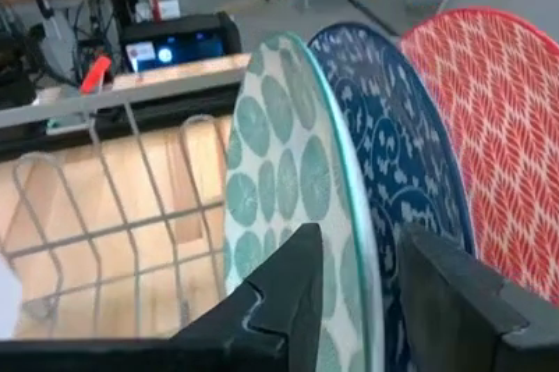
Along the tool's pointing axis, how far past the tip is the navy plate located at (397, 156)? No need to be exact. around 3 cm
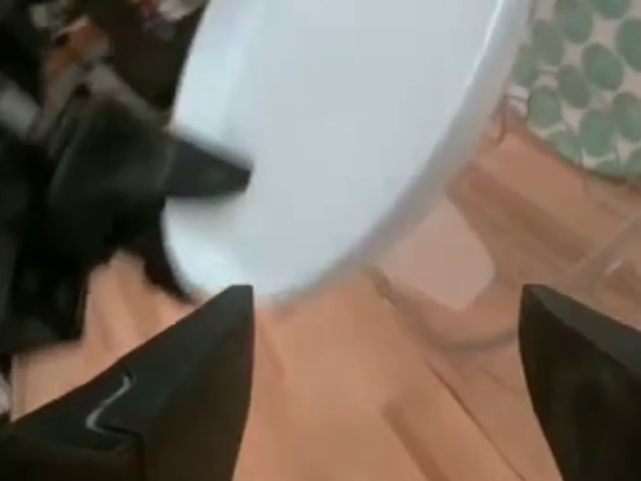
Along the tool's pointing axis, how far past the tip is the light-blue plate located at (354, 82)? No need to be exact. around 13 cm
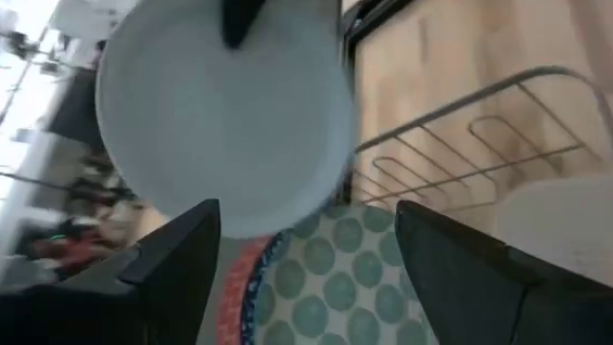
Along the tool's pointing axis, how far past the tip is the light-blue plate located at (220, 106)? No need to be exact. around 18 cm
